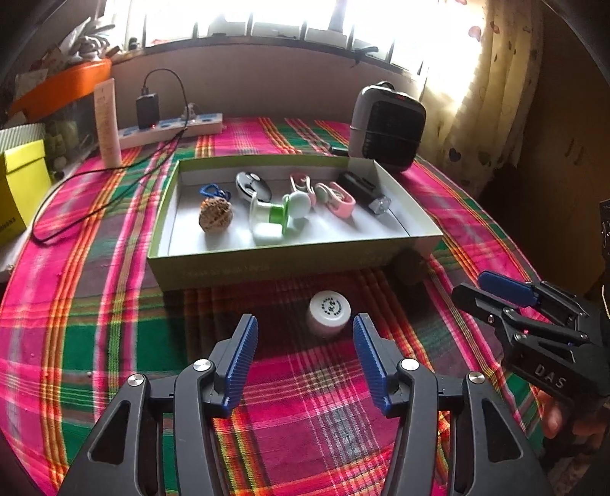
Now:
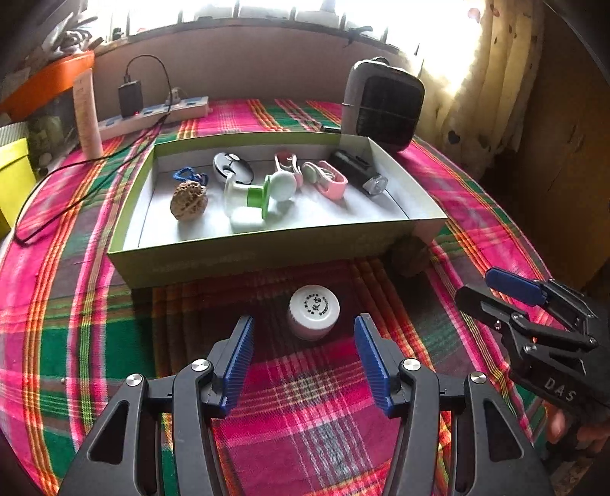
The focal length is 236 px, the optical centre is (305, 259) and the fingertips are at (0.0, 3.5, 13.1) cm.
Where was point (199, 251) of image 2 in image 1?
[227, 260]
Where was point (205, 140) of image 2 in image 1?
[226, 159]
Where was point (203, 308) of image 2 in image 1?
[232, 310]
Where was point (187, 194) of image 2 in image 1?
[215, 209]
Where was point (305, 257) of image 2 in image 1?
[320, 268]
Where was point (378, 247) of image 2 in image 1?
[382, 260]
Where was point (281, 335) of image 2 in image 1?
[300, 333]
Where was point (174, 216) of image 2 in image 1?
[202, 228]
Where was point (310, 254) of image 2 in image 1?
[325, 265]
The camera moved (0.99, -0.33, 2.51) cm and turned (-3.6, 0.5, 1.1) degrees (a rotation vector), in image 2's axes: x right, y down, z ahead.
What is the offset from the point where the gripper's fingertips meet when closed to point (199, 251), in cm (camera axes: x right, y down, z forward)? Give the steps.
In image 1: (227, 260)
Lens distortion: too large to triangulate
Estimated depth: about 11.8 cm
Right of the camera: about -5.7 cm
Down from the camera: about -0.4 cm
From the fingertips = (right, down, depth) - fingertips = (-5.7, -0.4, 11.8) - (0.0, 3.5, 13.1) = (-5.7, -3.9, -1.3) cm
Between the fingers? no
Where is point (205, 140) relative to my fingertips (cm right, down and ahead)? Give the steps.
In image 1: (226, 159)
Lens distortion: too large to triangulate
Estimated depth: about 19.7 cm
Right of the camera: about -9.9 cm
Down from the camera: about -11.7 cm
From the fingertips = (right, down, depth) - fingertips = (-9.9, -11.7, 19.7) - (0.0, 3.5, 13.1) = (-9.9, -15.2, 6.6) cm
Between the fingers? no
